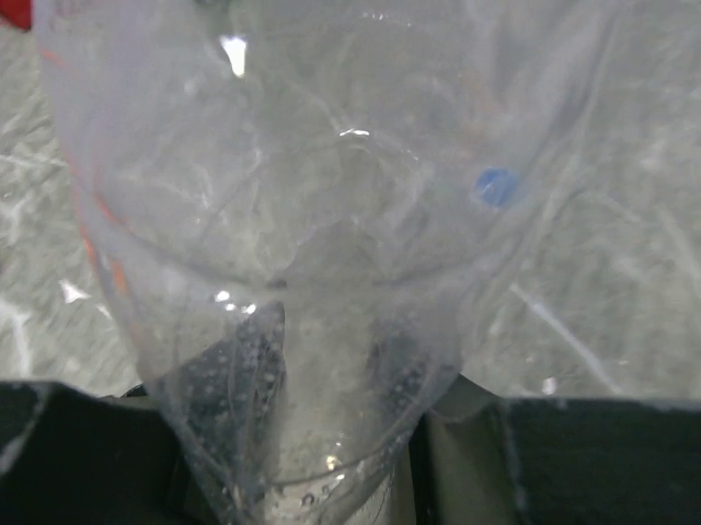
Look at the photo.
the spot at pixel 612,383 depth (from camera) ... 21.0 cm
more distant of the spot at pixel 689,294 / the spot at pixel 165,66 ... The spot at pixel 165,66
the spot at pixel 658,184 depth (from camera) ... 24.1 cm
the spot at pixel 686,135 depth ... 24.9 cm
